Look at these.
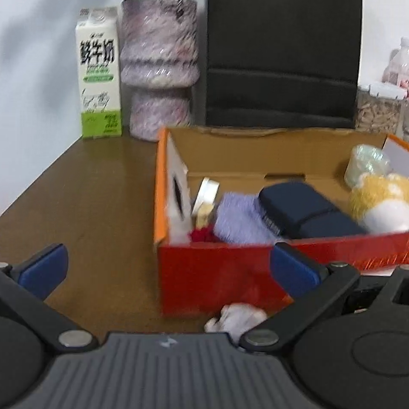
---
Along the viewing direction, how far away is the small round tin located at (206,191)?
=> ~31.1 centimeters
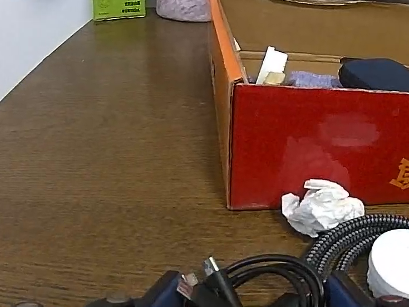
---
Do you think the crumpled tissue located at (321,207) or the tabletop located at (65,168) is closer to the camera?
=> the crumpled tissue
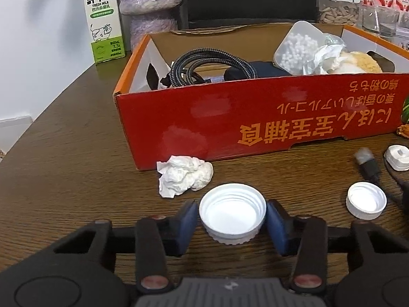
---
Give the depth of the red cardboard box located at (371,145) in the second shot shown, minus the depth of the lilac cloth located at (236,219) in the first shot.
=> -9.9 centimeters
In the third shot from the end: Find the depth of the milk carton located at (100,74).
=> ~52.4 centimeters
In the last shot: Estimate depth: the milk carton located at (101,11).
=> ~45.1 centimeters
